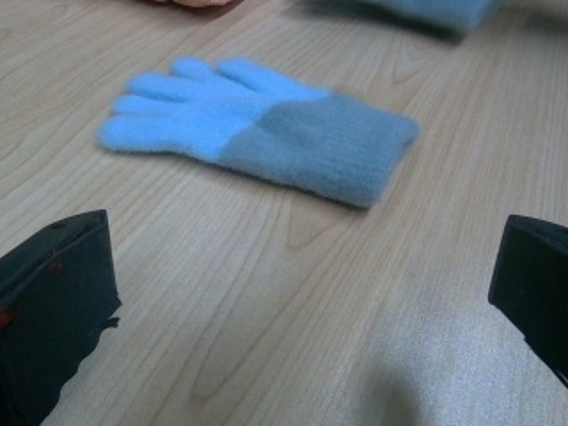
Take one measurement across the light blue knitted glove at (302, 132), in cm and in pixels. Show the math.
Real size ≈ 13.0 cm
Edges: (128, 93), (402, 155)
Size in the image = √((402 - 128)² + (155 - 93)²) = 281 px
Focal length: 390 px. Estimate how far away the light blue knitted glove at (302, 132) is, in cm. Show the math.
Distance = focal length · real size / size in the image = 390 · 13.0 / 281 = 18.0 cm
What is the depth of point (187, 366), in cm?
11.2
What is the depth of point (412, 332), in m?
0.122
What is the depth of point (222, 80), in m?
0.190
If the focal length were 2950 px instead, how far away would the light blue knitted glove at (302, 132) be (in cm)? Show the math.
Distance = focal length · real size / size in the image = 2950 · 13.0 / 281 = 136.5 cm
